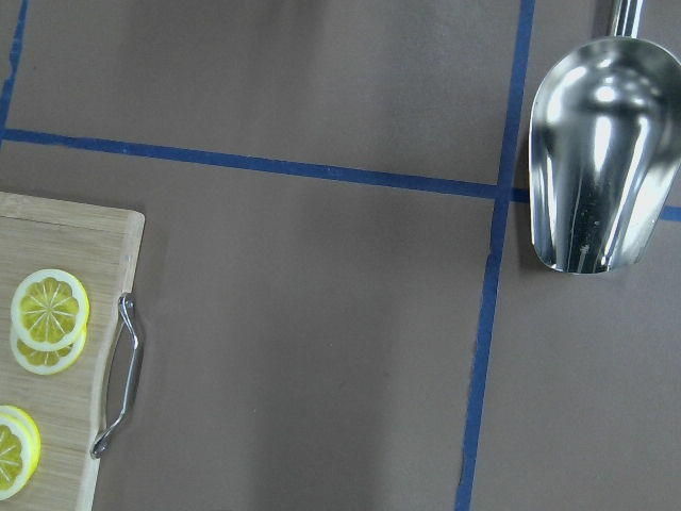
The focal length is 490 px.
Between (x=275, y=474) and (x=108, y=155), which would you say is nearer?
(x=275, y=474)

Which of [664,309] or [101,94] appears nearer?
[664,309]

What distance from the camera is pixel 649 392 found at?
319 millimetres

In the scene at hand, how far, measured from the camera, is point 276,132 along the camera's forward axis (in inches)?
14.32

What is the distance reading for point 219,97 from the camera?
1.218 feet

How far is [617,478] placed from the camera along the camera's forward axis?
0.316 metres

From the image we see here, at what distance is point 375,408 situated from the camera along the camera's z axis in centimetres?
33.7

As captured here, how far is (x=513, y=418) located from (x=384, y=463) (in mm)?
91

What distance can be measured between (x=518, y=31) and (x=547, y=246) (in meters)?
0.157

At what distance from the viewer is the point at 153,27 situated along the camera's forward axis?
0.383 metres

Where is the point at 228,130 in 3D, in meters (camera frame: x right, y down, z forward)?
(-0.085, -0.092, 0.368)

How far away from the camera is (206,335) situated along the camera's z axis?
355 millimetres

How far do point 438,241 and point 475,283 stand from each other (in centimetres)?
3.8

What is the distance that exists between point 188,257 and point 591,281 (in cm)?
28.2

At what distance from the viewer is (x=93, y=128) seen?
1.248 feet

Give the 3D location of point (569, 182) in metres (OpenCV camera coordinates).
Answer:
(0.144, -0.045, 0.310)

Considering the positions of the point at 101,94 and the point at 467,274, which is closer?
the point at 467,274

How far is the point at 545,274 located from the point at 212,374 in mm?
242

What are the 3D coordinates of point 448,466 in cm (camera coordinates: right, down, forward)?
(7.1, 14.2, 32.8)

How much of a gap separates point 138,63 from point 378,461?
0.345 metres

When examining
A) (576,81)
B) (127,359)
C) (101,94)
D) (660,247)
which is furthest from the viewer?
(101,94)

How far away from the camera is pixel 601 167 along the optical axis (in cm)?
30.5

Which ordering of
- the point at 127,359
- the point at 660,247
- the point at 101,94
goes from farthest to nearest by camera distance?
the point at 101,94 → the point at 127,359 → the point at 660,247
